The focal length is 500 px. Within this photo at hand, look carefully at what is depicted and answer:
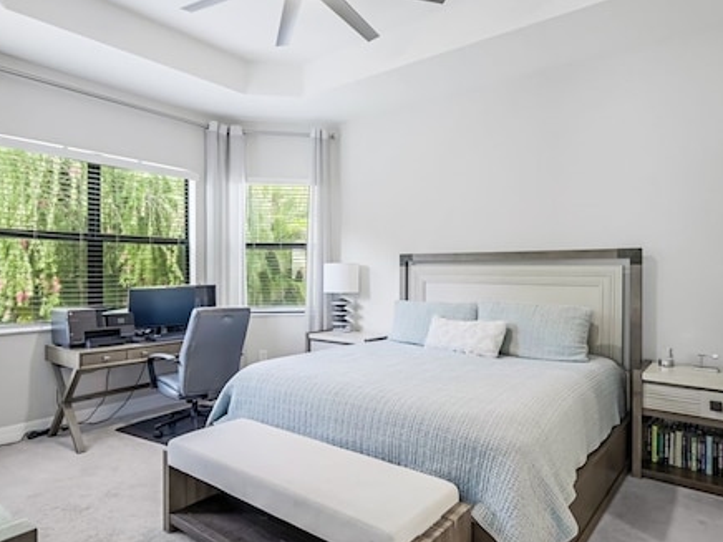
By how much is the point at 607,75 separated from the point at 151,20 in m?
3.29

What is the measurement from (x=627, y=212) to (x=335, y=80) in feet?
8.14

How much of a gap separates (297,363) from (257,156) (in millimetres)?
2976

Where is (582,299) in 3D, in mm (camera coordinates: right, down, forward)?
(1579, 200, 3524)

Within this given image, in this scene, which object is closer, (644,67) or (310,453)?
(310,453)

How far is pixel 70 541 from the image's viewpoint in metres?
2.31

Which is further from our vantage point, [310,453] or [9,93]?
[9,93]

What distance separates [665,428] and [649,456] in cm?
20

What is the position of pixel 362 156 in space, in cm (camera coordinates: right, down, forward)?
(1, -115, 505)

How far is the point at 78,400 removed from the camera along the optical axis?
3.72 metres

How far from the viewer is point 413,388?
2367 mm

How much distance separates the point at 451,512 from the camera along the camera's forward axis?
1757 millimetres

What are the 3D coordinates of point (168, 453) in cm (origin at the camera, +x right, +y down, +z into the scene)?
(-90, 85, 235)

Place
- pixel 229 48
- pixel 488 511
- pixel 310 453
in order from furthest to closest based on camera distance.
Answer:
pixel 229 48 → pixel 310 453 → pixel 488 511

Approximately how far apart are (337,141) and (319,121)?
0.89ft

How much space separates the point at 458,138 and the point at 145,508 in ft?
11.5

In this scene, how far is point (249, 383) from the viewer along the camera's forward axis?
277cm

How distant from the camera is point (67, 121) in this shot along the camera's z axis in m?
4.02

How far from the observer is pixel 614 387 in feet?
9.69

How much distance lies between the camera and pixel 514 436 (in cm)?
185

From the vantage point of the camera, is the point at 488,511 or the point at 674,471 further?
the point at 674,471

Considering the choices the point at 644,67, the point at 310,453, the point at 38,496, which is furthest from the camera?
the point at 644,67

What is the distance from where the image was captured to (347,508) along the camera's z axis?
1.68 meters
